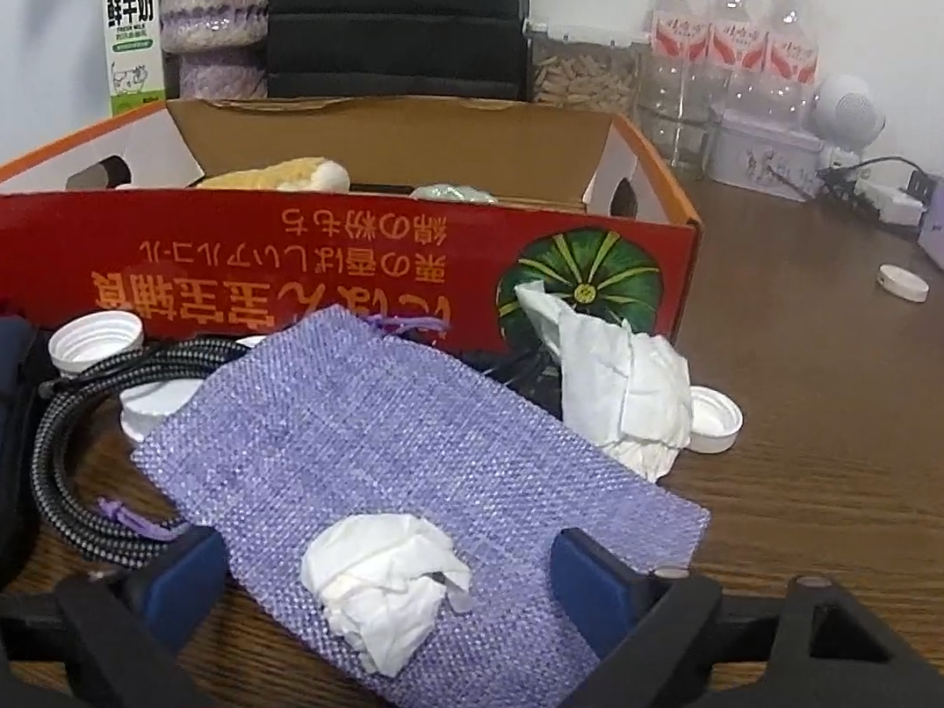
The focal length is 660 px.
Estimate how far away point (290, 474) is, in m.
0.18
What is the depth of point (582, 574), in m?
0.12
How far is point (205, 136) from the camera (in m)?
0.46
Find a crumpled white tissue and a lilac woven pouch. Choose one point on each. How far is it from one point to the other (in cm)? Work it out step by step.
Crumpled white tissue: pixel (383, 582), depth ≈ 14.8 cm
Lilac woven pouch: pixel (391, 442), depth ≈ 18.8 cm
Gap in the image plane ≈ 3.0 cm
Depth gap = 18.8 - 14.8 = 4.0 cm
Distance = √(gap in the image plane² + depth gap²) = √(3.0² + 4.0²) = 5.0 cm
